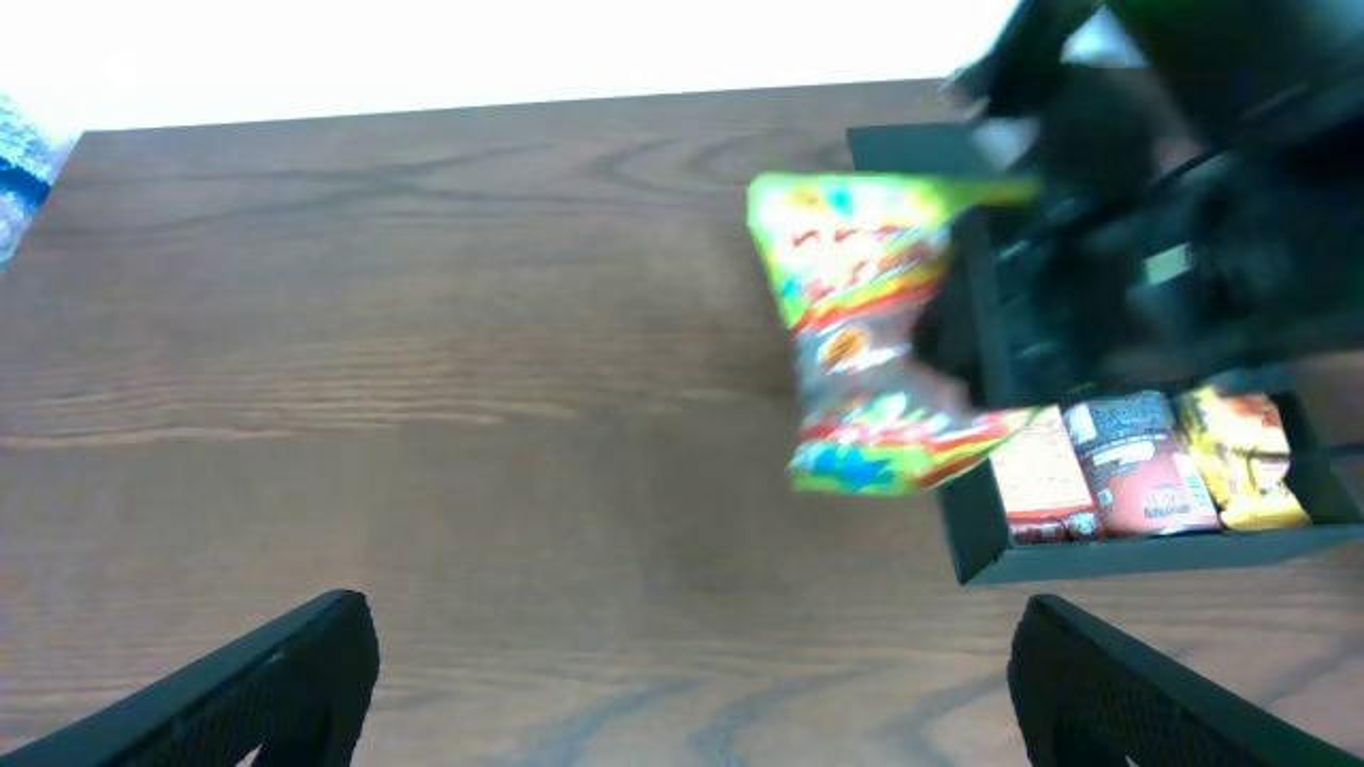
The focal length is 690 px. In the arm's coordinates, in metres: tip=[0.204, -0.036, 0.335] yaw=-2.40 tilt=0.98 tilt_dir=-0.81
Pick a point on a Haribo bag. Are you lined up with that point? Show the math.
Haribo bag: pixel (849, 231)
Where the gripper would land if lowered vertically: (699, 749)
Gap right in the picture ≈ 0.070 m
Gap up in the picture ≈ 0.207 m
Picture right, in the arm's axes = (cos(yaw), sin(yaw)) = (cos(-2.40), sin(-2.40)) = (-0.737, -0.675)
Picture up, in the arm's axes = (-sin(yaw), cos(yaw)) = (0.675, -0.737)
Move = gap right × picture right + gap up × picture up = 0.070 × (-0.737, -0.675) + 0.207 × (0.675, -0.737) = (0.088, -0.200) m
New position = tip + move = (0.204, -0.036) + (0.088, -0.200) = (0.292, -0.236) m
Length of the move = √(0.088² + (-0.200)²) = 0.219 m
Lined up (within 0.02 m)? 0.219 ≥ 0.02, so no
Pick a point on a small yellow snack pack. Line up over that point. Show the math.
Small yellow snack pack: pixel (1232, 427)
Where the gripper would land if lowered vertically: (699, 749)
Gap right in the picture ≈ 0.310 m
Gap up in the picture ≈ 0.165 m
Picture right, in the arm's axes = (cos(yaw), sin(yaw)) = (cos(-2.40), sin(-2.40)) = (-0.737, -0.675)
Picture up, in the arm's axes = (-sin(yaw), cos(yaw)) = (0.675, -0.737)
Move = gap right × picture right + gap up × picture up = 0.310 × (-0.737, -0.675) + 0.165 × (0.675, -0.737) = (-0.117, -0.331) m
New position = tip + move = (0.204, -0.036) + (-0.117, -0.331) = (0.087, -0.367) m
Length of the move = √((-0.117)² + (-0.331)²) = 0.351 m
Lined up before the move (within 0.02 m)? 0.351 ≥ 0.02, so no
